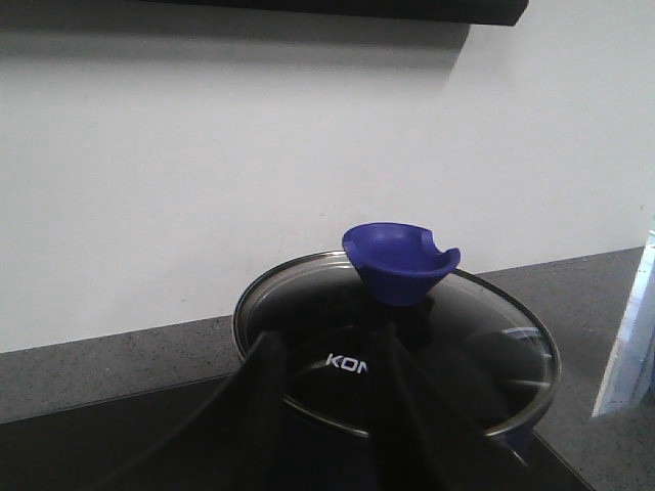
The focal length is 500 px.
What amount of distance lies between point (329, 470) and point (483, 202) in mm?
445

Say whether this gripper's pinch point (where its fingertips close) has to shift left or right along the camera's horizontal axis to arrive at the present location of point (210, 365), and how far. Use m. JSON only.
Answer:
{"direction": "left", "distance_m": 0.105}

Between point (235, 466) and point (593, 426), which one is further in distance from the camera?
point (593, 426)

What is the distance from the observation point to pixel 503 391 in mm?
90

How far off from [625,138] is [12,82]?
0.67m

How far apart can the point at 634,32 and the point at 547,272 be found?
299 mm

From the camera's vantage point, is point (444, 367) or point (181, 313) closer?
point (444, 367)

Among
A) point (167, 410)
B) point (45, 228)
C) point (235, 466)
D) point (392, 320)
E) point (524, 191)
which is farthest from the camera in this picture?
point (524, 191)

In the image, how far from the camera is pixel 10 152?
1.321 ft

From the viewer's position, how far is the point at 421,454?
7.5 cm

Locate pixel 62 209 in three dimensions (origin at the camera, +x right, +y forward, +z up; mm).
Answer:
(-225, 432, 14)

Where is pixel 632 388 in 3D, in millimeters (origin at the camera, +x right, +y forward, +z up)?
(277, 462, -148)

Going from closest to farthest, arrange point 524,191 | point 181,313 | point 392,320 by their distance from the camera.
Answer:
point 392,320 → point 181,313 → point 524,191

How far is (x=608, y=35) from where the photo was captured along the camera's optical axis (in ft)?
1.88

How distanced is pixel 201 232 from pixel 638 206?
0.59 m

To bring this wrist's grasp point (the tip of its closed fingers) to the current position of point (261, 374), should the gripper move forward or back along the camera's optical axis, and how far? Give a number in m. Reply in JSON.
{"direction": "back", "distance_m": 0.027}

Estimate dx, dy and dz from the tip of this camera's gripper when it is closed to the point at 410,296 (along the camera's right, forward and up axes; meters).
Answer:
(0.041, 0.129, -0.001)

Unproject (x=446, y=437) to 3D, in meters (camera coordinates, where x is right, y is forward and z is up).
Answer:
(0.018, 0.077, -0.032)

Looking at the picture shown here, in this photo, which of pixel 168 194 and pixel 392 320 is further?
pixel 168 194

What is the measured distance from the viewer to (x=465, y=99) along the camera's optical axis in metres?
0.54

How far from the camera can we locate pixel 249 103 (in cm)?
46.0

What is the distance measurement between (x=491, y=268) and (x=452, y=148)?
18.3 centimetres

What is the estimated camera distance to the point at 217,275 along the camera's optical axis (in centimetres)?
50.8

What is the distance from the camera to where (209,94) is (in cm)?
44.4

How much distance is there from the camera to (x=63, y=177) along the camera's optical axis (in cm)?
42.3

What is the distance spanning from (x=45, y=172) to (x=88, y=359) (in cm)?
16.8

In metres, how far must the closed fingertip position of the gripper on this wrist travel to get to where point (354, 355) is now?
0.12
